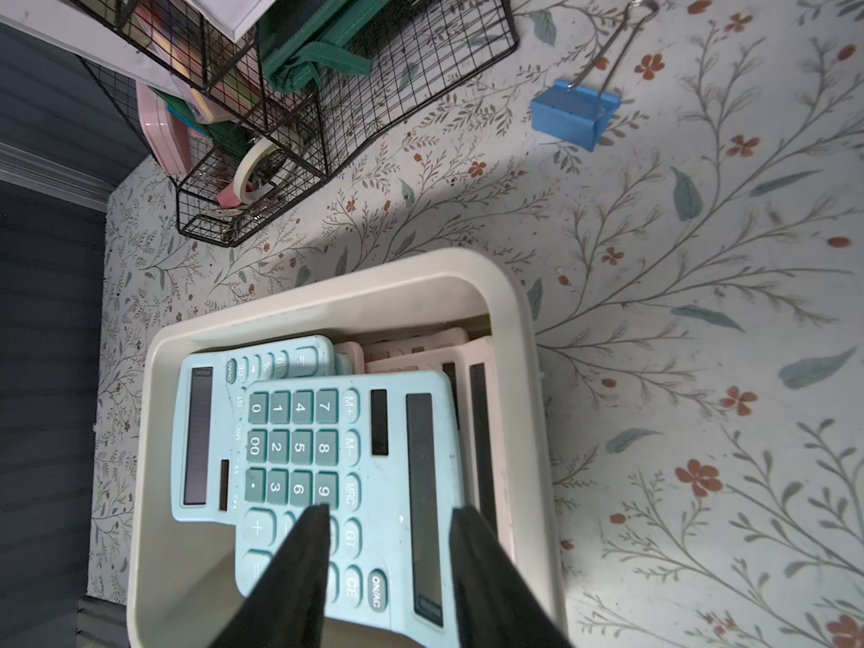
Distance from the claw tips to the calculator at (345, 441) is estimated at 112 mm.
For the storage box at (435, 291) versus the blue binder clip at (572, 111), the item nearer the tool tip is the storage box.
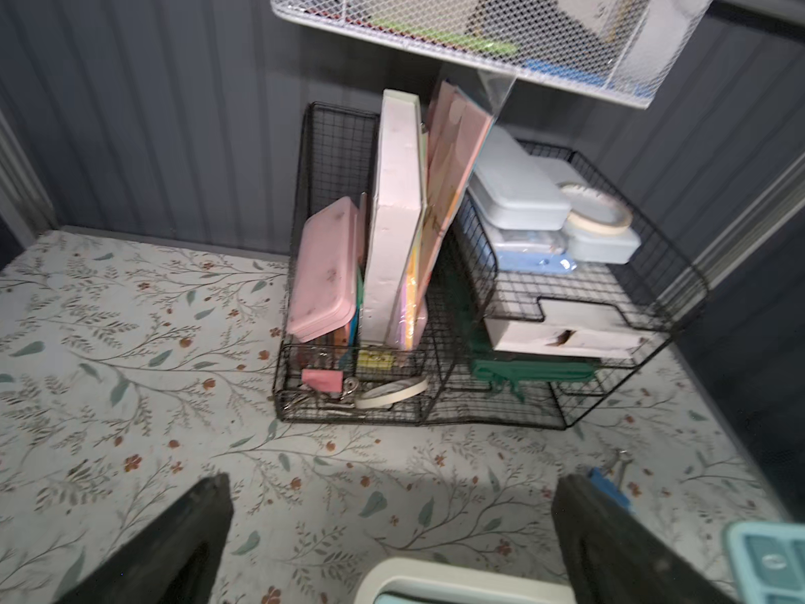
Distance from the claw tips to the pink case at (325, 285) is estimated at 323 mm.
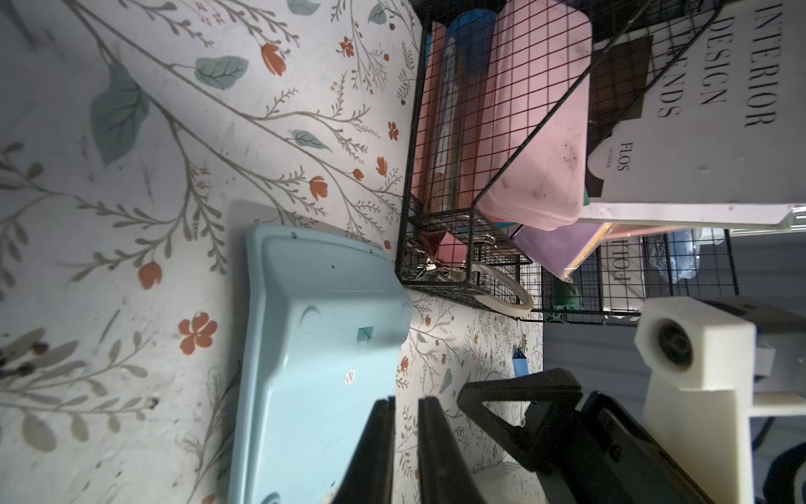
Distance from the claw tips to the black basket at (625, 65) is estimated at 352 mm.
